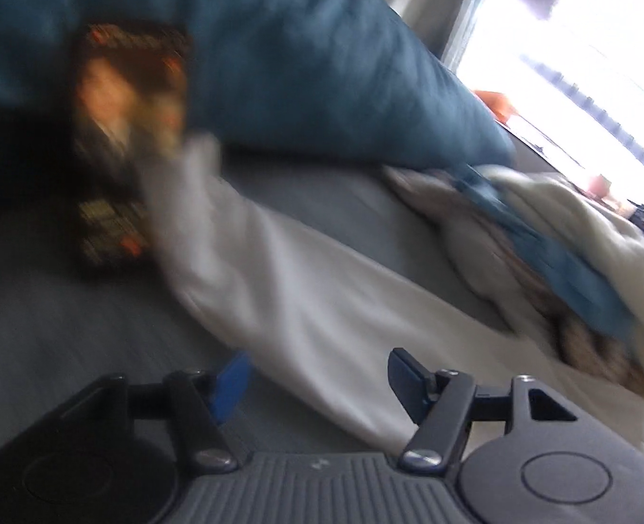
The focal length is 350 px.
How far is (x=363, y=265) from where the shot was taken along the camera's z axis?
301 mm

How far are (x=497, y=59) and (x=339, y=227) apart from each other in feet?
7.711

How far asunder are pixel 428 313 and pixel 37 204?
12.55 inches

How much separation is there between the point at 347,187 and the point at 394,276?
137 millimetres

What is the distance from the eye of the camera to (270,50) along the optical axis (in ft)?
0.872

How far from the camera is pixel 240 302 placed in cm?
21.3

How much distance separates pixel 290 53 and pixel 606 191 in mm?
2105

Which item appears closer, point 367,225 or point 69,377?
point 69,377

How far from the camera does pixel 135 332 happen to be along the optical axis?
17.0cm

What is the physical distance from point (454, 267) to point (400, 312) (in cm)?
13.7

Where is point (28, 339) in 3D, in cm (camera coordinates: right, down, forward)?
(-15.2, 3.9, 13.3)

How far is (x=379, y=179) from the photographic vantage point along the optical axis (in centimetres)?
45.6

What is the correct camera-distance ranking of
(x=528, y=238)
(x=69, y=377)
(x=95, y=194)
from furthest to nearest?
(x=528, y=238) > (x=95, y=194) > (x=69, y=377)

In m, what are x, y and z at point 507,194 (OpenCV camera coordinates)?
(0.215, -0.080, 0.366)

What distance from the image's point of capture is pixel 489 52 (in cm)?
186.3

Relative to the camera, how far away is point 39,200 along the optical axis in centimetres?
19.3

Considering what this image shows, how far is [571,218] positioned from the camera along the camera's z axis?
0.315 meters

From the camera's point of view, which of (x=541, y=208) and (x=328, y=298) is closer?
(x=328, y=298)

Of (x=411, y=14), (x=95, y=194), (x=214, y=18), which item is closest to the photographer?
(x=95, y=194)

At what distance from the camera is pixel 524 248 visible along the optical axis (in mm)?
329

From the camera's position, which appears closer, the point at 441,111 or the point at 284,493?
the point at 284,493

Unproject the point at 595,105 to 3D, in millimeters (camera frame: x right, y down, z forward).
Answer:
(1801, -1040, 1629)

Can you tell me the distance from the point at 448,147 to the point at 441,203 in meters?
0.199
